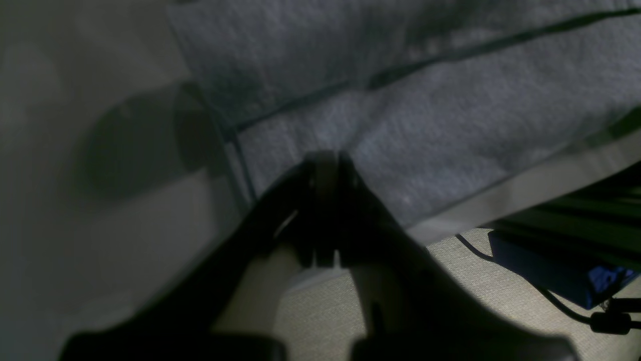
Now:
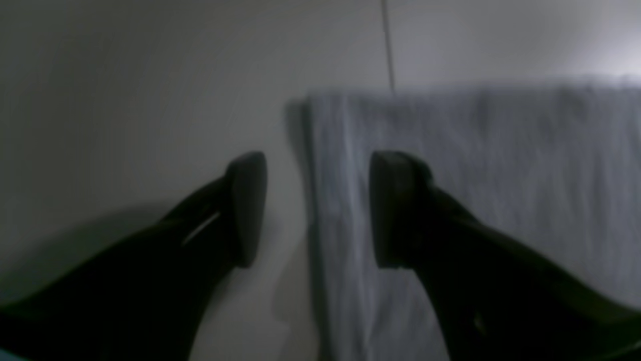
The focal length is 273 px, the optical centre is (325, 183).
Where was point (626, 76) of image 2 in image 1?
out of view
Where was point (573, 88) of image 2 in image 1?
out of view
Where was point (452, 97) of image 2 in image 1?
out of view
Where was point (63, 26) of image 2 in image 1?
out of view
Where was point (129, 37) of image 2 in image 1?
out of view
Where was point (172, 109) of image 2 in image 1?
out of view
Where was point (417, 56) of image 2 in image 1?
out of view
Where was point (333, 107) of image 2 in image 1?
out of view
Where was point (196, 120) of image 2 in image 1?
out of view
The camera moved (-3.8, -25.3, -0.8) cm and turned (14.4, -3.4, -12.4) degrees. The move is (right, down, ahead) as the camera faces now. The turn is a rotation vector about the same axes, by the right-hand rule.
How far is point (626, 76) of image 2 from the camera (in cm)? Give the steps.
In image 1: out of view, so can't triangulate
Estimated depth: about 17.7 cm
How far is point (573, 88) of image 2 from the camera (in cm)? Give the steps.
In image 1: out of view, so can't triangulate
Estimated depth: about 17.3 cm
